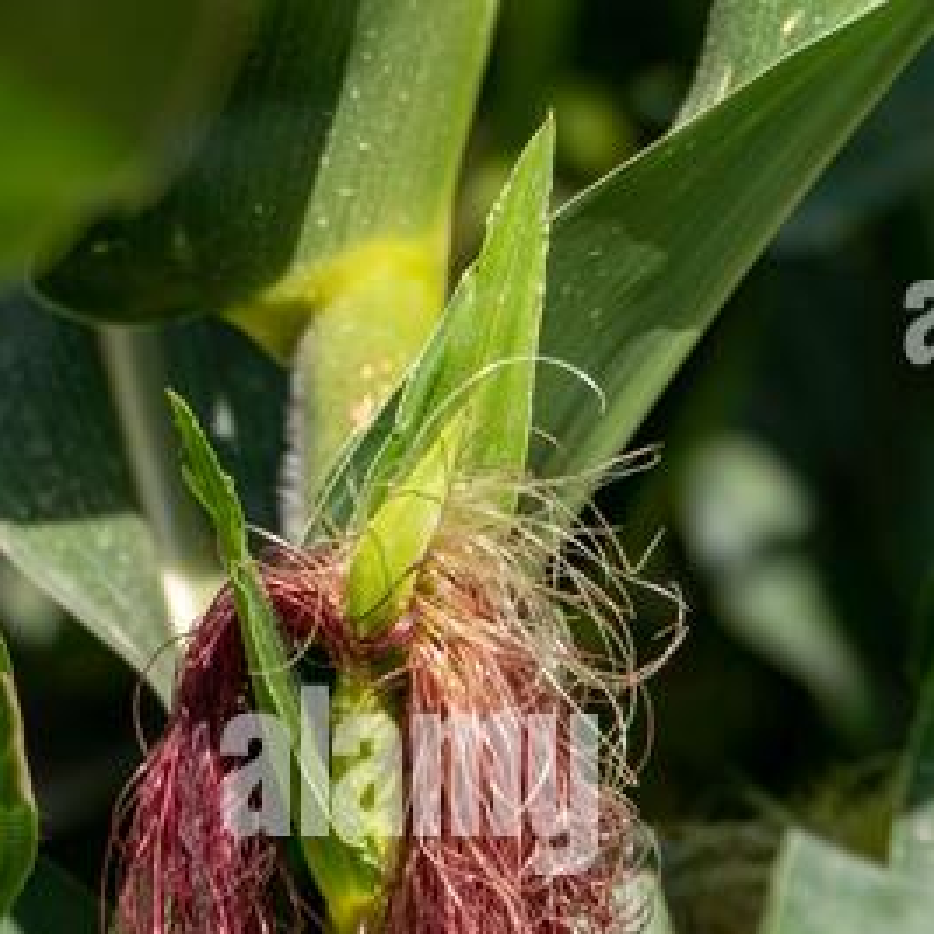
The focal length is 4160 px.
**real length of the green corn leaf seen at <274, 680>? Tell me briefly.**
Maybe 9.5 centimetres.

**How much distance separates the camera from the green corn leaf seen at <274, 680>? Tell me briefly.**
72.3 centimetres or so.

